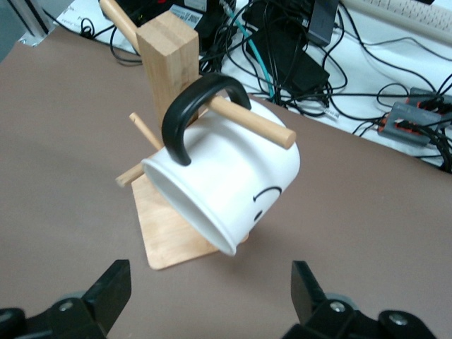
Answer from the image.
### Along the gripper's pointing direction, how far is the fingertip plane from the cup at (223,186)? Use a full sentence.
The remaining forward travel before the fingers are even with the cup at (223,186) is 0.4in.

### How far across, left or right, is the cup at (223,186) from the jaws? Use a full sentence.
The side-to-side move that centers the gripper on the cup at (223,186) is 0.3in right.

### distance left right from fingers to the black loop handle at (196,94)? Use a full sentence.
To line the gripper up with the black loop handle at (196,94), it needs to move 0.3in left.

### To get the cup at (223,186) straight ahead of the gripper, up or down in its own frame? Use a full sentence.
For pointing at the cup at (223,186), the required vertical shift in the gripper's own frame is up.

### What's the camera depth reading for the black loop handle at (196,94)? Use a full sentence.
Along the camera's viewing axis, the black loop handle at (196,94) is 6.0in out.

